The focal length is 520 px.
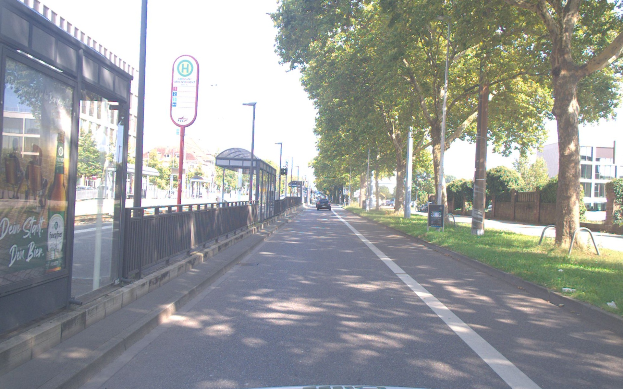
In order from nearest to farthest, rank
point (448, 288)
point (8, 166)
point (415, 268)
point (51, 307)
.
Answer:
point (8, 166)
point (51, 307)
point (448, 288)
point (415, 268)

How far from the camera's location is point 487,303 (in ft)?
25.8

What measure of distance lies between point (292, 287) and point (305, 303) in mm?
1360

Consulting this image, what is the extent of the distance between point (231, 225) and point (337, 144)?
1789 inches

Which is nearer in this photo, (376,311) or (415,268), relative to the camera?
(376,311)

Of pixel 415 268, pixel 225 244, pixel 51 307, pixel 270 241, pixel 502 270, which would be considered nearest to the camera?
pixel 51 307

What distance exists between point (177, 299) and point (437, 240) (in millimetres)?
11445

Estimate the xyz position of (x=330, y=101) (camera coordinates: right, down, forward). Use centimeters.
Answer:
(77, -476, 2904)

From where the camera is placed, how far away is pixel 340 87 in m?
29.5

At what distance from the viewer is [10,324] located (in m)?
4.17

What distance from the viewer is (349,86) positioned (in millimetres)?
31128

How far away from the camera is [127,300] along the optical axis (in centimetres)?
632

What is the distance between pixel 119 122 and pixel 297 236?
15.1 metres

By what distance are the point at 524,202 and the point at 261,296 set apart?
36.2 meters

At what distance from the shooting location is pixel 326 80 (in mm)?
29825

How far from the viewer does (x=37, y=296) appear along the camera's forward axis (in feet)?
14.8

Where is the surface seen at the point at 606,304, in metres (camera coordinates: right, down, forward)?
(3.96, 1.47, 7.14)

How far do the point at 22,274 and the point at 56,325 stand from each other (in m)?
0.73

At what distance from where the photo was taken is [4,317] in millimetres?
4134

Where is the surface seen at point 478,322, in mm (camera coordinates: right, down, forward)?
(2045, 1585, 6633)

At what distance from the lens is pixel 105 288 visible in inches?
253

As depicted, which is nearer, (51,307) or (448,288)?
(51,307)

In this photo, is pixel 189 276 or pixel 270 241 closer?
pixel 189 276
